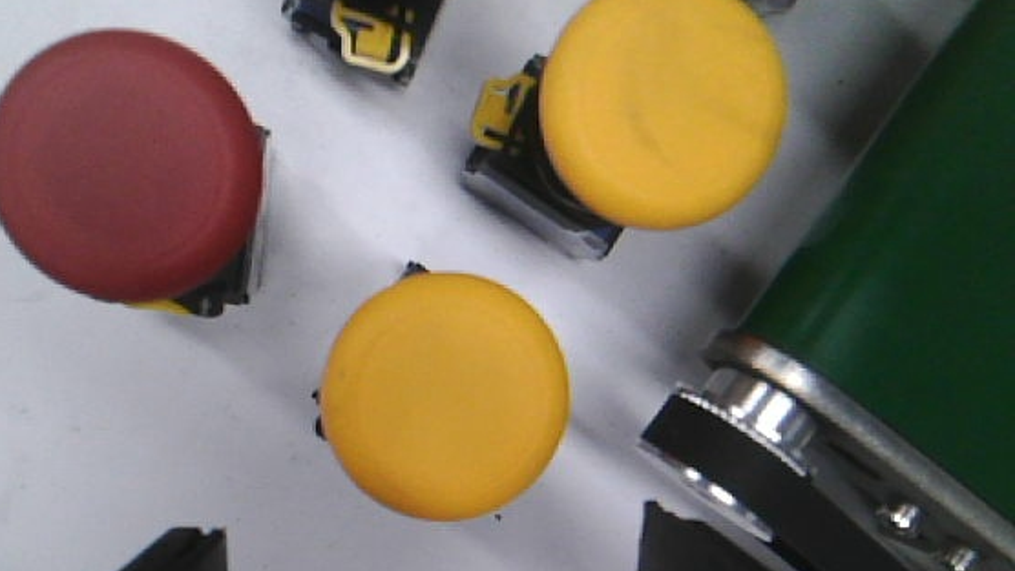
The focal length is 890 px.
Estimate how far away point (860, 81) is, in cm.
21.6
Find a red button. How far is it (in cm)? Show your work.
Position in the image: (125, 146)
Edge pixels: (124, 31), (124, 300)
Size in pixels = 300 - 31 = 269 px
Physical size ≈ 3.8 cm
Depth = focal length * physical size / size in pixels = 890 * 3.8 / 269 = 12.6 cm
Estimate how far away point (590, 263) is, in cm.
21.3
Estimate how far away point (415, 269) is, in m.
0.207
